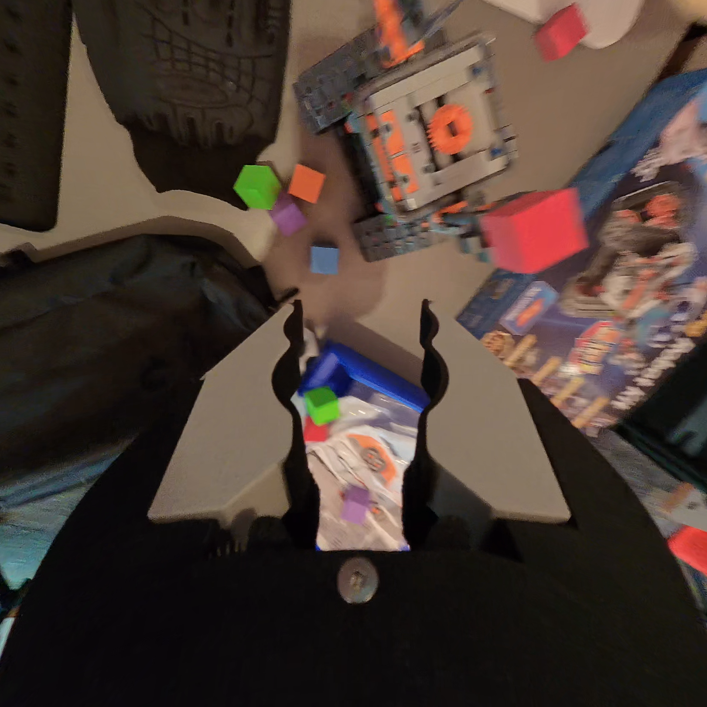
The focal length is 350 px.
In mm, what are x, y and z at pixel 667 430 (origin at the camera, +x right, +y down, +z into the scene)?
(1025, 249, 1134)

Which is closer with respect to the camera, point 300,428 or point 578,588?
point 578,588

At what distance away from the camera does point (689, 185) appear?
1.010ft

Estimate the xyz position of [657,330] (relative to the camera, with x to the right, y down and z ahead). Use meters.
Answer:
(0.325, -0.025, 0.367)

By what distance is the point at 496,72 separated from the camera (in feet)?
0.687

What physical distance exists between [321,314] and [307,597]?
0.339 metres

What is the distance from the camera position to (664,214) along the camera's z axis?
0.316 meters

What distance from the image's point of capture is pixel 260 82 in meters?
0.269

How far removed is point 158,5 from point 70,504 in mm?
2113

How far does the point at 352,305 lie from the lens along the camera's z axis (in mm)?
378

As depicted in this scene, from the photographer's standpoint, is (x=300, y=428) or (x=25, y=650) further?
(x=300, y=428)

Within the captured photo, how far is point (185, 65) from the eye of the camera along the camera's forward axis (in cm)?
25.5

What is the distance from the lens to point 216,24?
9.78 inches

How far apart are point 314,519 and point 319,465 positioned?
0.082 meters

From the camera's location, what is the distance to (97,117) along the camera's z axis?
0.935 feet

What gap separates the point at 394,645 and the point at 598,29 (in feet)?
1.520

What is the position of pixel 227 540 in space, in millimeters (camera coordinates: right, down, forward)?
(-23, 34, 66)

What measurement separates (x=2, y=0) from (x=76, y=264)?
0.180m

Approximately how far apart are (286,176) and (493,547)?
334 millimetres

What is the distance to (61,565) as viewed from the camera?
2.24 inches
